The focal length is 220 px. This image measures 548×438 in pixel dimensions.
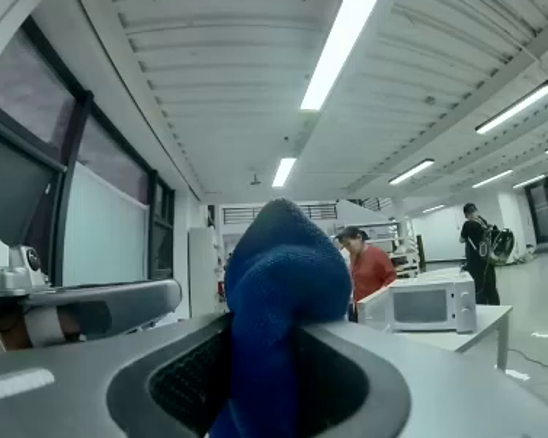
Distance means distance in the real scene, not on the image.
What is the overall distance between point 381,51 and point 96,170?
2.751 metres

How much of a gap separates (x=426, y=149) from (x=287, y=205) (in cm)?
394.2

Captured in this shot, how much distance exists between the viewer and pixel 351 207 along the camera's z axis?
5090 mm

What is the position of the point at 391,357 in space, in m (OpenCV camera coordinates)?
(0.038, 0.044, 0.060)

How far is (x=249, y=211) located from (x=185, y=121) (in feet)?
9.950

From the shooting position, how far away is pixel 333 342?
0.073 meters

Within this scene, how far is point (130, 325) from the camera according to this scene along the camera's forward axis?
0.111m

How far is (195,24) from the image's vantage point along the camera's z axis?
113.8 centimetres

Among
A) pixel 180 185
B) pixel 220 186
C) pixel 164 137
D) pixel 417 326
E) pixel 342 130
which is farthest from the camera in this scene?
pixel 220 186

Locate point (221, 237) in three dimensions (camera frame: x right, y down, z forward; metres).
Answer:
(-1.200, 0.441, 4.935)

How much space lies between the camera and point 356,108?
226.1 centimetres

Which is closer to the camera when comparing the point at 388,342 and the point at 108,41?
the point at 388,342

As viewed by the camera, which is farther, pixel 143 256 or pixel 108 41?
pixel 143 256

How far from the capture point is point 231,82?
175.7cm

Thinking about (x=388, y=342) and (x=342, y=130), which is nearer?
(x=388, y=342)

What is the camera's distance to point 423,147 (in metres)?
2.864

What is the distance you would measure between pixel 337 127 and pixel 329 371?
9.706 feet

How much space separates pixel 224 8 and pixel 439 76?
2128mm

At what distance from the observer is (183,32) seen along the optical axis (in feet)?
3.906

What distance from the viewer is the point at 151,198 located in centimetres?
271.5

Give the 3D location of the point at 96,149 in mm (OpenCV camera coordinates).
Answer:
(-1634, -624, 1610)

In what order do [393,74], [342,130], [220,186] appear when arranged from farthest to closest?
1. [220,186]
2. [342,130]
3. [393,74]

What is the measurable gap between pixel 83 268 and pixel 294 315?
2.095m
